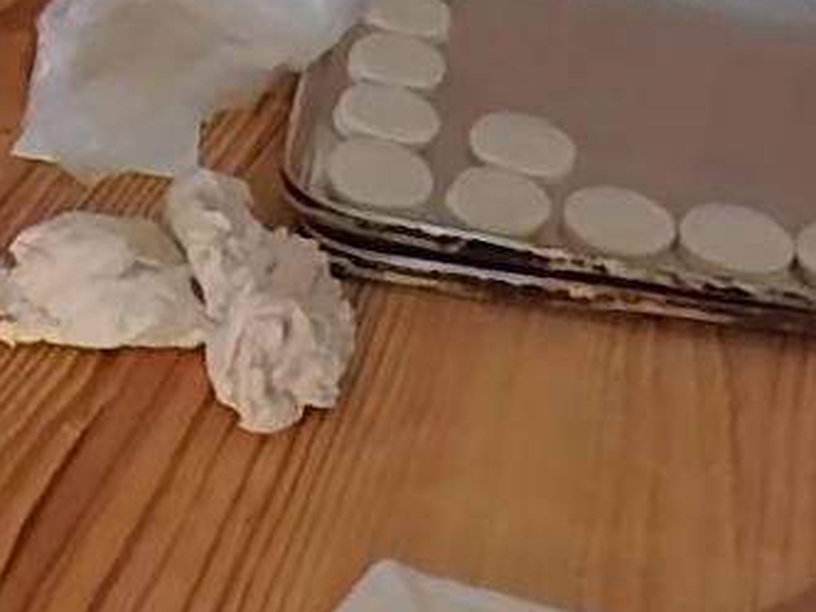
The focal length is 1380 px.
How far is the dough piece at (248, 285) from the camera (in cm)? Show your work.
Endpoints: (198, 166), (274, 433)
True size ≈ 16.3 cm
Size in the image = sqrt((274 - 198)^2 + (433 - 166)^2) = 278 px
Depth = focal length * true size / size in the image = 1380 * 16.3 / 278 = 80.9 cm
